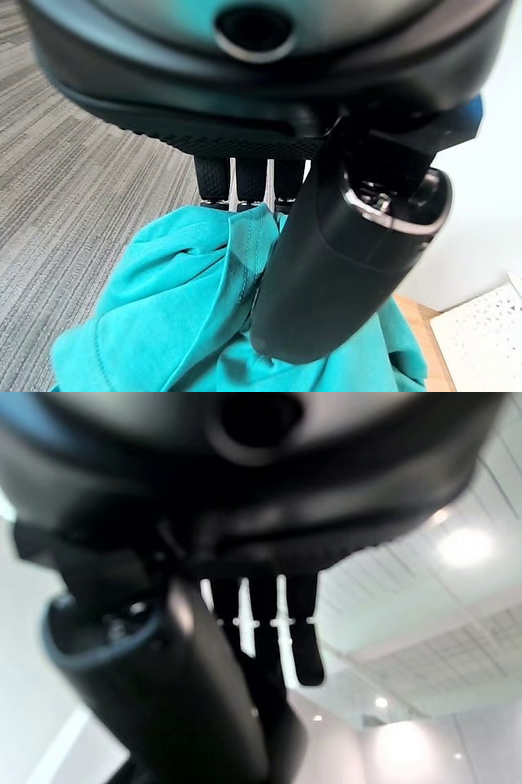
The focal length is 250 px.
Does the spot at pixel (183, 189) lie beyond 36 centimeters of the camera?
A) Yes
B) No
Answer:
A
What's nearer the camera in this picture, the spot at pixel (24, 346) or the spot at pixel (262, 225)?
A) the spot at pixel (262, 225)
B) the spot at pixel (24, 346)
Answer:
A
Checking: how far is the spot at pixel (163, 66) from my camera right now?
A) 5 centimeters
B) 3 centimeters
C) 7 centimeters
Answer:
A
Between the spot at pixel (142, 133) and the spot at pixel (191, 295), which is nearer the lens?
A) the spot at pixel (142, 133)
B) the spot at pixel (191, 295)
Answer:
A
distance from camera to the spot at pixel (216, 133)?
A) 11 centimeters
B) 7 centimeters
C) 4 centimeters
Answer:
B
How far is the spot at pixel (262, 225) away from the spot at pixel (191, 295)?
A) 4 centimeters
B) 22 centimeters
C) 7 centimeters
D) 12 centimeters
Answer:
A
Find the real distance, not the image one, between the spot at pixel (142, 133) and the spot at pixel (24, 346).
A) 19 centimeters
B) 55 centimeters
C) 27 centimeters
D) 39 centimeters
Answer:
B
